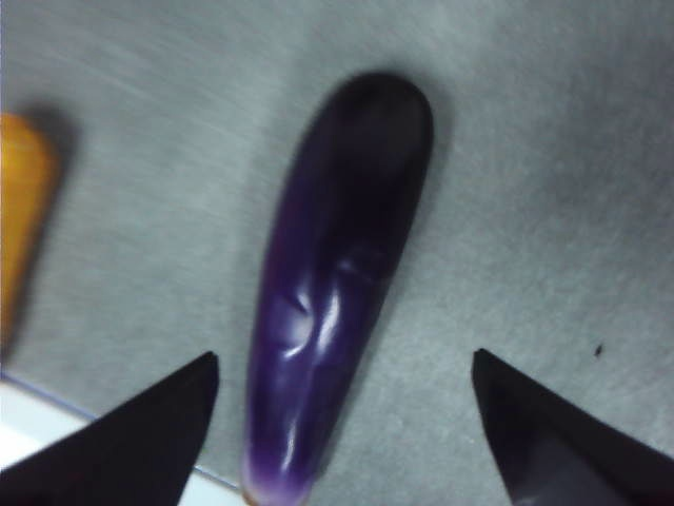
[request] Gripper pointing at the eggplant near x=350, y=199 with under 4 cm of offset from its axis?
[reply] Yes.
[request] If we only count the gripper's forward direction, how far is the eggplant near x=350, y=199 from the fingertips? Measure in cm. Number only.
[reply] 5.5
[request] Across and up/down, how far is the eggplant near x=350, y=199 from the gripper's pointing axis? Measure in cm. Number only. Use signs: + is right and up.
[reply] 0.1, 3.0
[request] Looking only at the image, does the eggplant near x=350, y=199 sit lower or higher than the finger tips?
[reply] Higher.
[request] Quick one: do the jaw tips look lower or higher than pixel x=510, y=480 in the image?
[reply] Higher.
